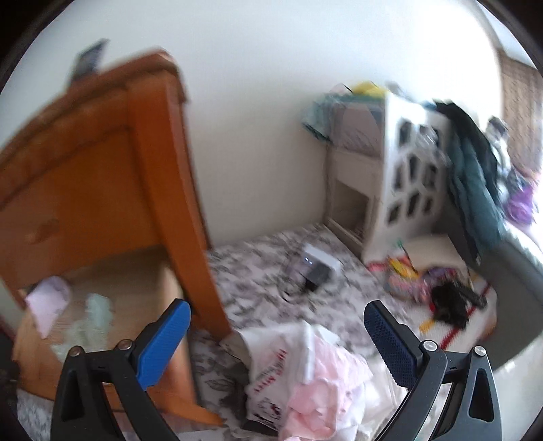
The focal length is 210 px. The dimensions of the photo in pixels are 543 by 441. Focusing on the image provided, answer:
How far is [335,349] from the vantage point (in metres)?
0.239

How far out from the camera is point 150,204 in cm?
20.4

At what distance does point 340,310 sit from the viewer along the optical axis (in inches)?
17.69

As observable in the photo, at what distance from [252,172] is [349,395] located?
599mm

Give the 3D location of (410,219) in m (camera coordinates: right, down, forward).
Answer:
(0.441, -0.061, 0.576)

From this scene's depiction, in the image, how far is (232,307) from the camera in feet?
1.560

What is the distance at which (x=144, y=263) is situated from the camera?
350 millimetres

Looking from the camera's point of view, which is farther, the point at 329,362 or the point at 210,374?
the point at 210,374

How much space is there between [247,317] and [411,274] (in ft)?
1.443

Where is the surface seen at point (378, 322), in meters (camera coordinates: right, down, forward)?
(0.052, 0.042, 0.090)

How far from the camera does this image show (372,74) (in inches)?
21.03

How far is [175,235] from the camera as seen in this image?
235 mm

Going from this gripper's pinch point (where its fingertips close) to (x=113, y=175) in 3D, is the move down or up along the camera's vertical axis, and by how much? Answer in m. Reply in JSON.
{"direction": "up", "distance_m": 0.106}

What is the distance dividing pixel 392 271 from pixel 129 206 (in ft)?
1.867

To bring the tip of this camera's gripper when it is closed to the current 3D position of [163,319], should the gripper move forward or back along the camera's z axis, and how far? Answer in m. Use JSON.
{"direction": "back", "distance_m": 0.044}

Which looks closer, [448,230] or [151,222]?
[151,222]

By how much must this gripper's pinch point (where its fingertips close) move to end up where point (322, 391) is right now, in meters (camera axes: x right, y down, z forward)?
(0.048, 0.122, 0.040)

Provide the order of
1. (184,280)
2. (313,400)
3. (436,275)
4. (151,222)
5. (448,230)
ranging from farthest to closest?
1. (448,230)
2. (436,275)
3. (184,280)
4. (151,222)
5. (313,400)

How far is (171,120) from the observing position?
16.7 centimetres

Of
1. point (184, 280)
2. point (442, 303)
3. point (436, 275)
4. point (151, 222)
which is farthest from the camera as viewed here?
point (436, 275)

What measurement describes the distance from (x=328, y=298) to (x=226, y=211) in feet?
1.320

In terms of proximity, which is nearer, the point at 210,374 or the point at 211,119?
the point at 210,374

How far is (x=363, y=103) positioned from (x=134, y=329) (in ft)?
2.093

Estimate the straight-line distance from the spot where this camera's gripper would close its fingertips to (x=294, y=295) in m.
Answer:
0.384

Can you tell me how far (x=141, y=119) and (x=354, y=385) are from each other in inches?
15.43

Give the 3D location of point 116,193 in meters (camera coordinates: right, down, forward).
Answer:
(-0.180, -0.052, 0.182)

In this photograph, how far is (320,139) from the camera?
0.604 m
